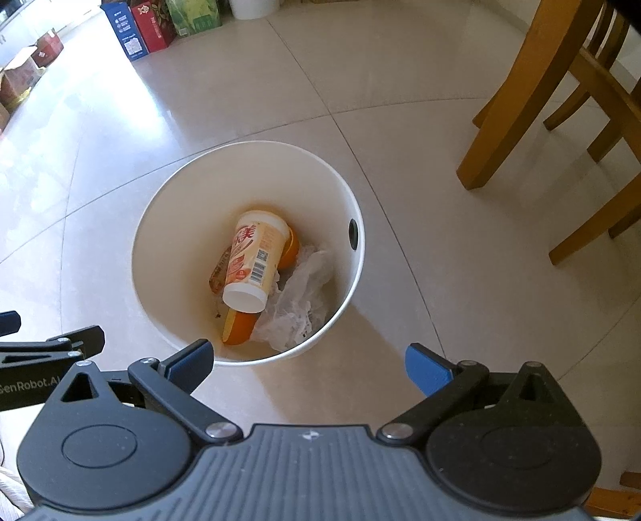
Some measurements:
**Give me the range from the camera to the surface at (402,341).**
Approximately 46.0 centimetres.

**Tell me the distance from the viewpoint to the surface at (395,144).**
Approximately 61.0 centimetres.

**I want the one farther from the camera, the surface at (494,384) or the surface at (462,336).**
The surface at (462,336).

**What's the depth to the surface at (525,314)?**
Approximately 47.2 centimetres.

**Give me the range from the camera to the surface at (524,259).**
Approximately 51.3 centimetres.

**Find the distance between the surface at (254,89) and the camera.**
Approximately 69.0 centimetres.

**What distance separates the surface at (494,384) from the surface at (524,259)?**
Approximately 57.2 centimetres.

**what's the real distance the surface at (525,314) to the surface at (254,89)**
Approximately 84.8 centimetres.

